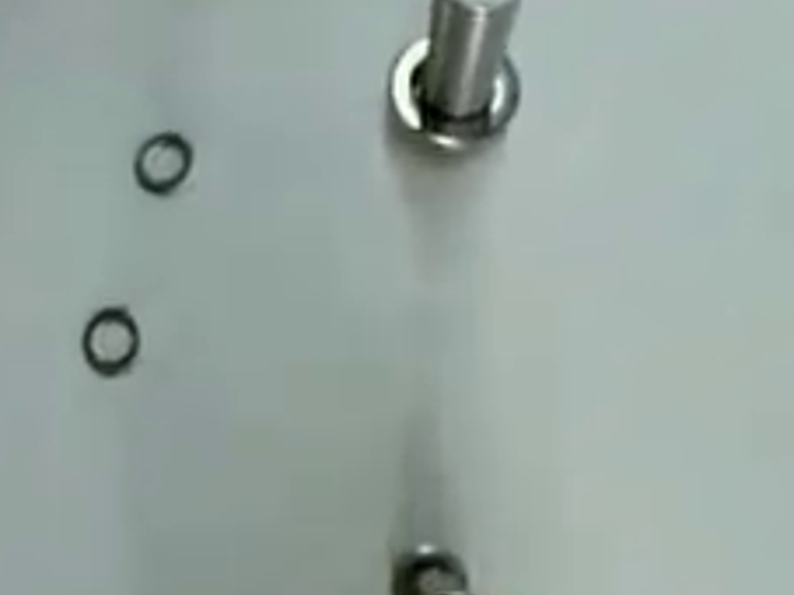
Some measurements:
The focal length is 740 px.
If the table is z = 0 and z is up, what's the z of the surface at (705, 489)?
Around 0.0cm.
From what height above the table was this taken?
Around 19.8cm.
